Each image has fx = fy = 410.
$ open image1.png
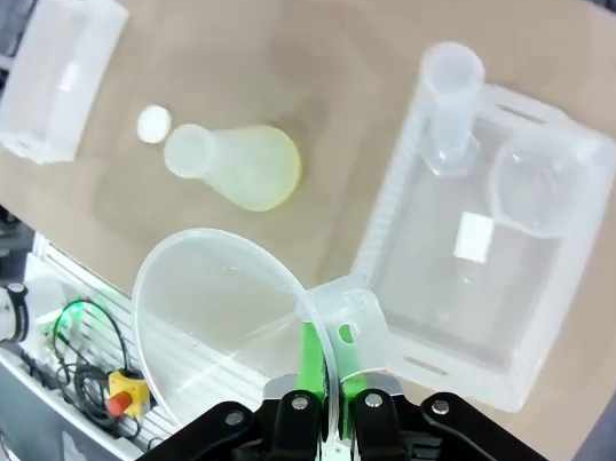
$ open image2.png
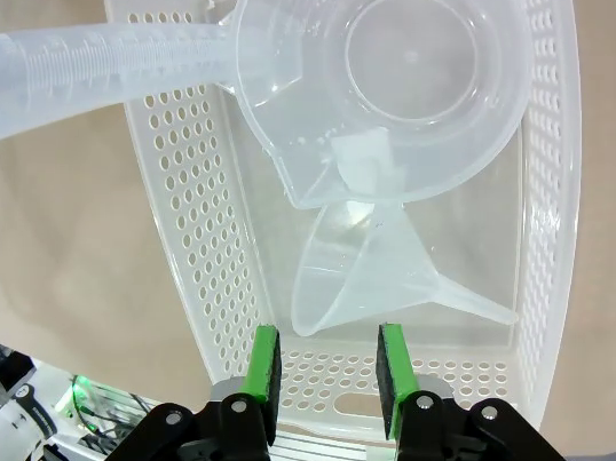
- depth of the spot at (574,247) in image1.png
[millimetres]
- ~358 millimetres
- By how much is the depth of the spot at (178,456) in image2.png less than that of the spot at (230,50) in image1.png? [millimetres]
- 434 millimetres
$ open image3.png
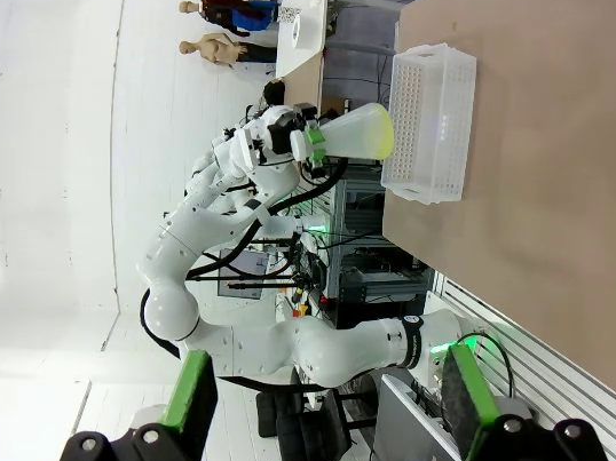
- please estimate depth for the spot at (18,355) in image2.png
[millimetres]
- ~1823 millimetres
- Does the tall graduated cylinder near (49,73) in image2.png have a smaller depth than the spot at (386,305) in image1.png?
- yes
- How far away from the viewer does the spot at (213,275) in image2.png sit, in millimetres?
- ~264 millimetres
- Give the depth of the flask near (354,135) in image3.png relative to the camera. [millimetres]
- ~693 millimetres
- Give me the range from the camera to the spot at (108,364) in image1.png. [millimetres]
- ~790 millimetres
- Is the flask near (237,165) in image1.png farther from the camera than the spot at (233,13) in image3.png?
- no
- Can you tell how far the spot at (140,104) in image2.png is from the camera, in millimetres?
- ~203 millimetres
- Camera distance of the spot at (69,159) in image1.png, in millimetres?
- ~614 millimetres
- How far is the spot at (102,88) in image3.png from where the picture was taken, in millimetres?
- ~4208 millimetres
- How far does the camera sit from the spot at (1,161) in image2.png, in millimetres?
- ~378 millimetres
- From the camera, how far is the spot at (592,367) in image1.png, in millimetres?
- ~387 millimetres
